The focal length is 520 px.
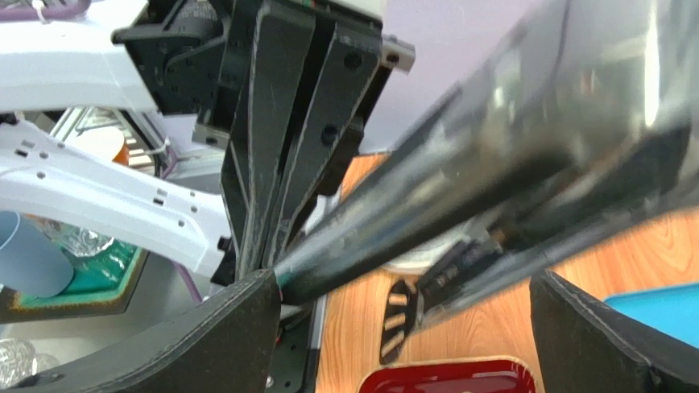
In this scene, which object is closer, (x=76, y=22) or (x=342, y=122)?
(x=342, y=122)

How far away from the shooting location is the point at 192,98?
32.6 centimetres

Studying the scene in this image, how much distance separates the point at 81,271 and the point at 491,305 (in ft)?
1.750

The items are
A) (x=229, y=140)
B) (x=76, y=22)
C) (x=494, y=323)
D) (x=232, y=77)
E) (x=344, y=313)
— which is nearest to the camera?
(x=232, y=77)

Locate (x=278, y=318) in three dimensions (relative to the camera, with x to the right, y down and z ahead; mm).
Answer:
(-20, 34, 147)

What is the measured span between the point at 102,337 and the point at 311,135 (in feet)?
1.738

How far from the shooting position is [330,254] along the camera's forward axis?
13.6cm

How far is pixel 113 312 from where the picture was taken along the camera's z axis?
2.140 feet

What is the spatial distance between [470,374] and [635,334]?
42.1 centimetres

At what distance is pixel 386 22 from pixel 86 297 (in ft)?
1.668

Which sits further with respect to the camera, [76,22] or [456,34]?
[456,34]

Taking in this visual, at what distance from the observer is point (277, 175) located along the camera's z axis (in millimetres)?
222

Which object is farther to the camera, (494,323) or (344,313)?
(344,313)

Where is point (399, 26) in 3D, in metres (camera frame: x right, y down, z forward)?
(0.065, -0.212, 0.659)

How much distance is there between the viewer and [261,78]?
215 millimetres

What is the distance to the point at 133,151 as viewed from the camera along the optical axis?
0.842m

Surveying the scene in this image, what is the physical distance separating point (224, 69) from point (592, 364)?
0.193 m

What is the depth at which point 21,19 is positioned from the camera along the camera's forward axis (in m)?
0.348

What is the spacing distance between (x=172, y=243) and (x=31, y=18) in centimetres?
19.6

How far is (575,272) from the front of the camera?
0.519 m

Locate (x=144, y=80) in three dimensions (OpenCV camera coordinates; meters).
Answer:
(-0.121, -0.069, 0.327)

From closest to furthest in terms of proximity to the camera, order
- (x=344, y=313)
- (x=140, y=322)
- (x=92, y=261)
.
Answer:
1. (x=344, y=313)
2. (x=140, y=322)
3. (x=92, y=261)

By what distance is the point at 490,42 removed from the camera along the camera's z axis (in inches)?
25.81
